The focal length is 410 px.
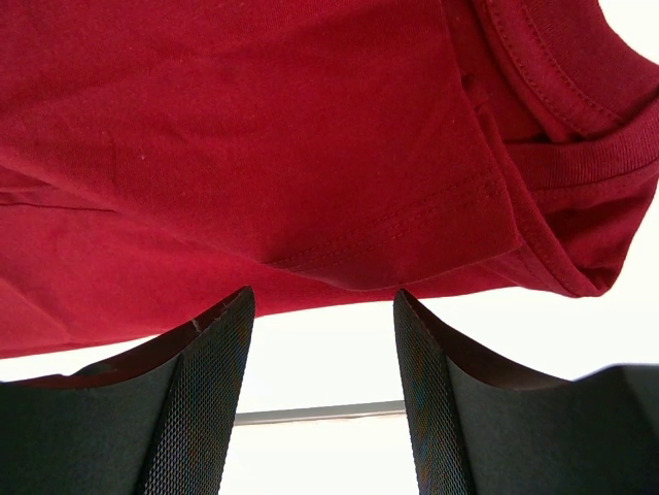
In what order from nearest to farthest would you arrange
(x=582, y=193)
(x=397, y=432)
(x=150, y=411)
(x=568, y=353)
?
(x=150, y=411), (x=582, y=193), (x=568, y=353), (x=397, y=432)

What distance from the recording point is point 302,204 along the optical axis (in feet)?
0.48

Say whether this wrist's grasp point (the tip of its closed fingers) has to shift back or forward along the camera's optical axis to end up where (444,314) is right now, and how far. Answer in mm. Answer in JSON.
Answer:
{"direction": "forward", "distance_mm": 58}

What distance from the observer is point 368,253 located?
14.5 centimetres

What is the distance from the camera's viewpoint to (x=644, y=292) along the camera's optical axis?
180 millimetres

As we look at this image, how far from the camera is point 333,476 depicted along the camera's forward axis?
34.8 centimetres

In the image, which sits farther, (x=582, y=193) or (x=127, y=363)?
(x=582, y=193)

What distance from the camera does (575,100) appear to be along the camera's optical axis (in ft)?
0.42

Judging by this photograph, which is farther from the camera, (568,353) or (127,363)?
(568,353)

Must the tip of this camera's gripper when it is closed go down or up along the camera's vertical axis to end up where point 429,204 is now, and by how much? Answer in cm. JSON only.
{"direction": "up", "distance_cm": 3.2}

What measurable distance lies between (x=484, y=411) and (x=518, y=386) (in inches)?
0.44

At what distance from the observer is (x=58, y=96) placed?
0.14 metres

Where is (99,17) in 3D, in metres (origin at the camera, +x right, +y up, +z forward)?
(-0.077, 0.073, 0.129)

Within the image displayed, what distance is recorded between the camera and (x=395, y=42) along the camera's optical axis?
0.411 feet

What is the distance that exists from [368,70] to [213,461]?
12.3 centimetres

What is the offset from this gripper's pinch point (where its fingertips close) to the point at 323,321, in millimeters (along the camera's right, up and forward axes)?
(-2, -23, 75)

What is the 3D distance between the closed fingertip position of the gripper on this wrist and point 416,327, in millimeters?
51

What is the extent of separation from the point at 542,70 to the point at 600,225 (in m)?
0.06

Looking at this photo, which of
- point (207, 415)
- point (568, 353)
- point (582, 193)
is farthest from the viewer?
point (568, 353)

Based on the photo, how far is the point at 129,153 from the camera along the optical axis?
0.14 metres

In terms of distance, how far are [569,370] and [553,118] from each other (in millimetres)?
155

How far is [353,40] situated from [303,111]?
1.11 inches

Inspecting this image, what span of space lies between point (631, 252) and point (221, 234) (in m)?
0.17

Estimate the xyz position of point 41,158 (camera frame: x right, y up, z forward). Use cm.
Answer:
(-10.5, 3.0, 14.1)

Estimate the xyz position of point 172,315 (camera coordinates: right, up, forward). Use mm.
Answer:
(-95, -40, 229)

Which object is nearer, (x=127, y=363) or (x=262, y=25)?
(x=127, y=363)

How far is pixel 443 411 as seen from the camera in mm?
78
